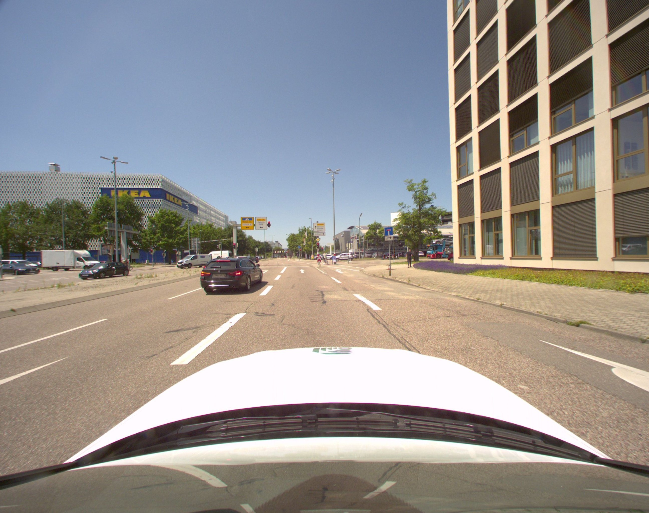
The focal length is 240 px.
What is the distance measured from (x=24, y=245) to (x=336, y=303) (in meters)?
98.7

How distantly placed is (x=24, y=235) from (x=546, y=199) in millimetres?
100204

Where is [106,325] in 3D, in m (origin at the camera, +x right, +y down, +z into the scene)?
(-5.22, 1.64, 5.70)

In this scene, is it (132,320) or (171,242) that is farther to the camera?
(171,242)

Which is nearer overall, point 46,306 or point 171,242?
point 46,306

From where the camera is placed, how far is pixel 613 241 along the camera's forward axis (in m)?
11.5

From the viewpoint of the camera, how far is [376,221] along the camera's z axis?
171 feet

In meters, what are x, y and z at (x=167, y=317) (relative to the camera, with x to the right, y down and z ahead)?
(-4.21, 1.61, 6.32)

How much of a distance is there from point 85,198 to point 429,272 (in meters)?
105

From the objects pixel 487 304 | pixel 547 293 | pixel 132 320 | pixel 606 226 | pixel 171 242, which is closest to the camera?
pixel 132 320

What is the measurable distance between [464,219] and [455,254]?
11.0 ft

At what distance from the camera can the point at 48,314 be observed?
729 cm

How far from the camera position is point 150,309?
744cm

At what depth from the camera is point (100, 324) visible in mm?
5837

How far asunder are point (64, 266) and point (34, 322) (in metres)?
44.5

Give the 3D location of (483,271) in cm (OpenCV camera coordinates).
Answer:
(967, 101, 1516)

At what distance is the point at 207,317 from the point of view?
20.1ft

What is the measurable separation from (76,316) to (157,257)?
8792 centimetres

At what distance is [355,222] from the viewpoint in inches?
2201

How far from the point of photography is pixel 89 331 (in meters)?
5.32

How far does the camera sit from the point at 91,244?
252 ft

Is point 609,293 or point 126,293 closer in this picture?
point 609,293

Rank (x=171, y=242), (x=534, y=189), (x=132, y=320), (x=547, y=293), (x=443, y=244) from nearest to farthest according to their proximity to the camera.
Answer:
(x=132, y=320), (x=547, y=293), (x=534, y=189), (x=443, y=244), (x=171, y=242)
